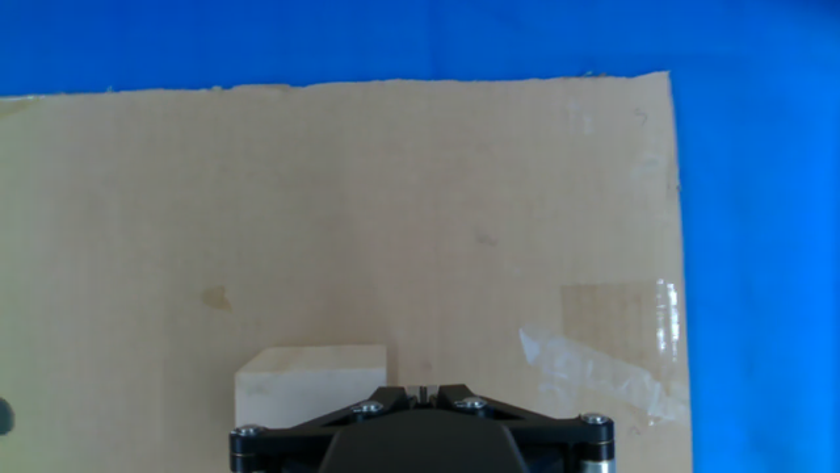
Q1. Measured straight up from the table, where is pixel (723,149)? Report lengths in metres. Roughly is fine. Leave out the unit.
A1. 0.00

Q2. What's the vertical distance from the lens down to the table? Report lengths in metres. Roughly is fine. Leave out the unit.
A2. 0.30

